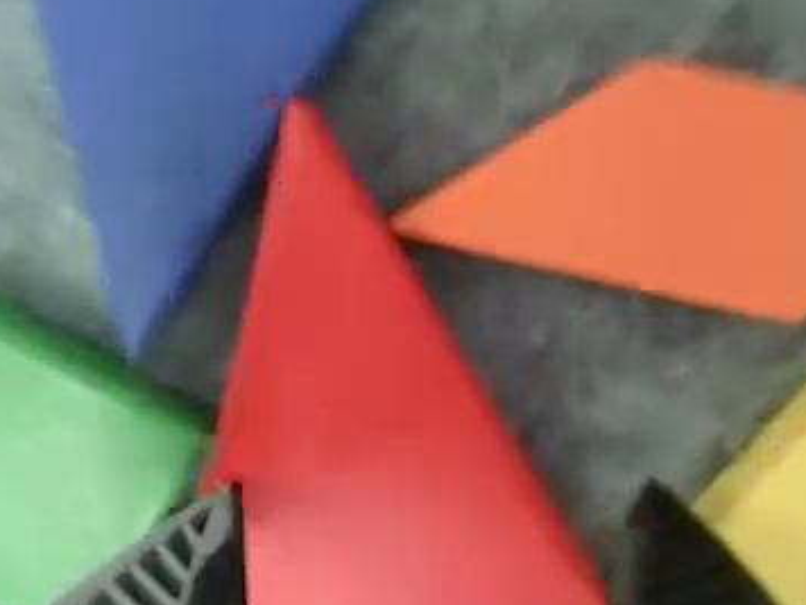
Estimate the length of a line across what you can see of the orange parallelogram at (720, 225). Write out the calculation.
Real size ≈ 2.4 cm
Edges: (702, 307), (754, 77)
Apparent size = √((754 - 702)² + (307 - 77)²) = 236 px
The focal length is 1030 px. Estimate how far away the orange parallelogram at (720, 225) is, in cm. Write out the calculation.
Distance from the camera = focal length · real size / apparent size = 1030 · 2.4 / 236 = 10.5 cm
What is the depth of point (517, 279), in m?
0.121
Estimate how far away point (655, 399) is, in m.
0.125
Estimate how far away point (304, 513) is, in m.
0.121
